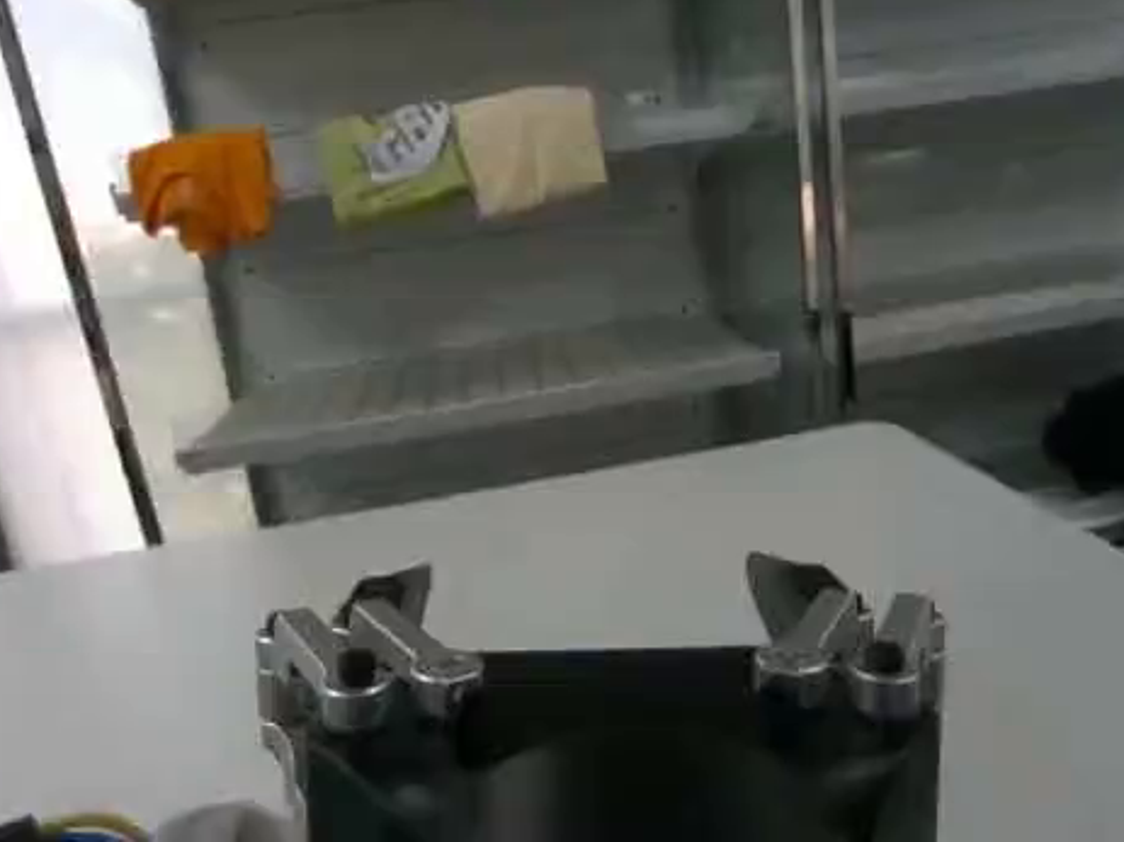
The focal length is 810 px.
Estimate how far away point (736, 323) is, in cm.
142.9
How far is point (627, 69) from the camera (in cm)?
148.6
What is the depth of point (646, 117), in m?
1.140
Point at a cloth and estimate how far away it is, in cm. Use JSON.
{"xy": [202, 175], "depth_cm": 107.0}
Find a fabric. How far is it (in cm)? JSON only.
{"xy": [389, 158], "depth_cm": 109.8}
